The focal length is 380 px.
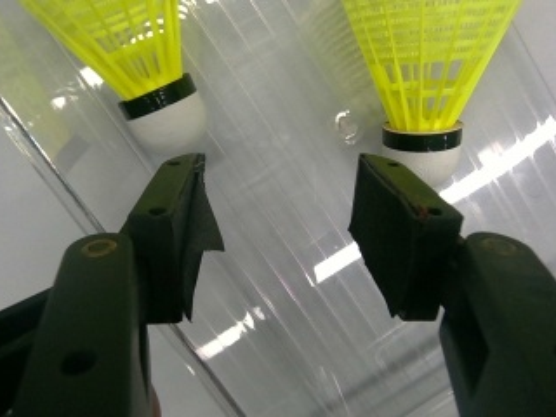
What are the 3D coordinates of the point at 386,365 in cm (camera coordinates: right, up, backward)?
(4.7, -6.9, -16.7)

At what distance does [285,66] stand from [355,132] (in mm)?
38

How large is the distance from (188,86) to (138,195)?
5.0 cm

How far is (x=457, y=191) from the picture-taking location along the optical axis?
160 mm

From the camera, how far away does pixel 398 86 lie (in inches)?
4.72

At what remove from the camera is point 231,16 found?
5.59 inches

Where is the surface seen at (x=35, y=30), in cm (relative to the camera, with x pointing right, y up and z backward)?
(-9.2, 6.7, -13.6)

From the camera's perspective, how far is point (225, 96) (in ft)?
0.477

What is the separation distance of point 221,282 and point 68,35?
0.102m

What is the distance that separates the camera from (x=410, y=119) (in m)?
0.125

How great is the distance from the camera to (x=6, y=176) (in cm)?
14.2

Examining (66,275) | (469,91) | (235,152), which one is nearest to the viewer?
(66,275)

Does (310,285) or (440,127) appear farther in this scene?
(310,285)

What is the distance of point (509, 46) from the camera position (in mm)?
154

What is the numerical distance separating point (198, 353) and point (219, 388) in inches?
0.72

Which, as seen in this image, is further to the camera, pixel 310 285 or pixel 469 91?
pixel 310 285

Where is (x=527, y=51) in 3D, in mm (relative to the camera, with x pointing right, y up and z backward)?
(99, 63, -155)

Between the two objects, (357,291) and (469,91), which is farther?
(357,291)

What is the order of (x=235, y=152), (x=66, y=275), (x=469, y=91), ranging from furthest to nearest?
(x=235, y=152), (x=469, y=91), (x=66, y=275)

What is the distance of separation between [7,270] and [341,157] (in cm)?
14.3

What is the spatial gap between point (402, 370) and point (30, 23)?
207 mm

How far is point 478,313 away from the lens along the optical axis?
67 millimetres

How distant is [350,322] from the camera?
16.3cm
